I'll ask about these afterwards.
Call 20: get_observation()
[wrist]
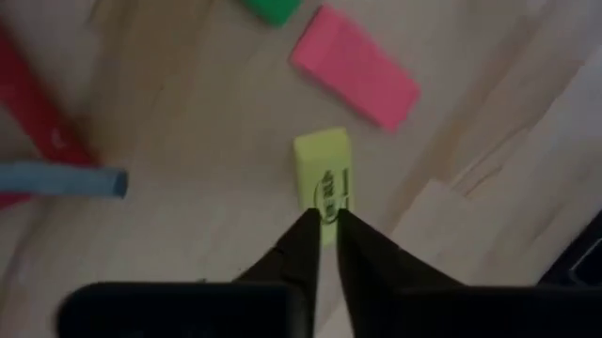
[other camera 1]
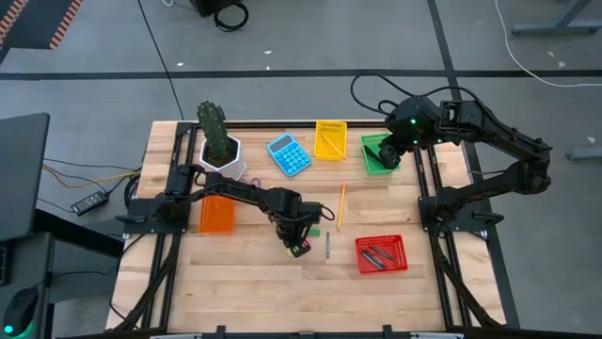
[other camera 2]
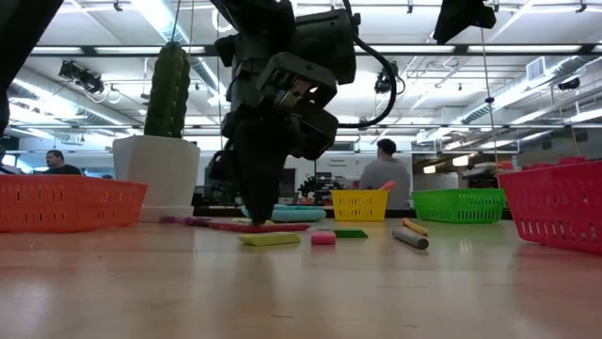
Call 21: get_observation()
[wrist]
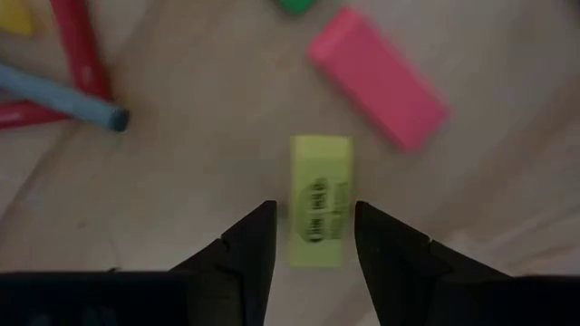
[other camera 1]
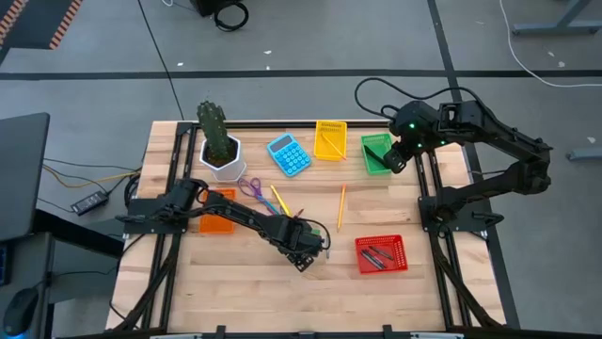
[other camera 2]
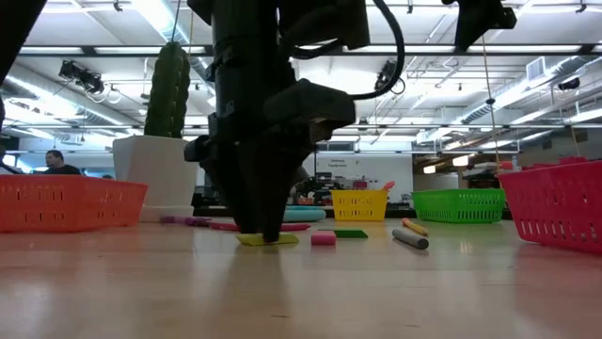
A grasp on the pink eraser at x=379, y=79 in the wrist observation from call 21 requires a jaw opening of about 22 mm.
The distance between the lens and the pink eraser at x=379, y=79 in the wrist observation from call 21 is 99 mm.
